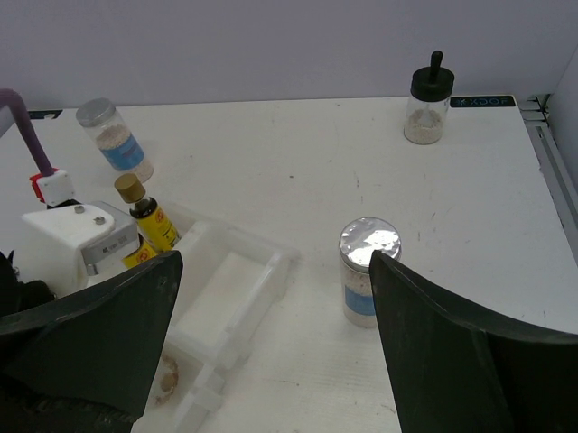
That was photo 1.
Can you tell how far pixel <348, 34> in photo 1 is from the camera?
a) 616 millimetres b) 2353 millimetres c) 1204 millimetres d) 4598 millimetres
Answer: a
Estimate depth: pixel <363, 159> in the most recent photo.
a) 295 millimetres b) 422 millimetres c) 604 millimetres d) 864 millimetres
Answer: c
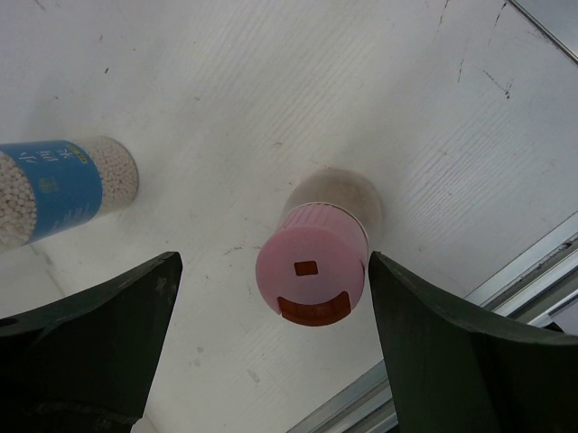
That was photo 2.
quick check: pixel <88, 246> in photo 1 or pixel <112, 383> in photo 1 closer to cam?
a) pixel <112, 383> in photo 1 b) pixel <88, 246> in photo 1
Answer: a
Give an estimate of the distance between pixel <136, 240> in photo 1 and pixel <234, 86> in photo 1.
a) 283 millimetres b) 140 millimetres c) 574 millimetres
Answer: c
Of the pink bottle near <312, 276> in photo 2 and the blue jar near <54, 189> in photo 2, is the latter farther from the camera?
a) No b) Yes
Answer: b
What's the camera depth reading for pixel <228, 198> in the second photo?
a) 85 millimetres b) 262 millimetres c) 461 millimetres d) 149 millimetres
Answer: b
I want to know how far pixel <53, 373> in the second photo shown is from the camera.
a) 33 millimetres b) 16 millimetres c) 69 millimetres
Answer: c
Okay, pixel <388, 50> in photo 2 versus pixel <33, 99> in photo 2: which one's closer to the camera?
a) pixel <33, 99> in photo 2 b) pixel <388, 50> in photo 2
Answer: b
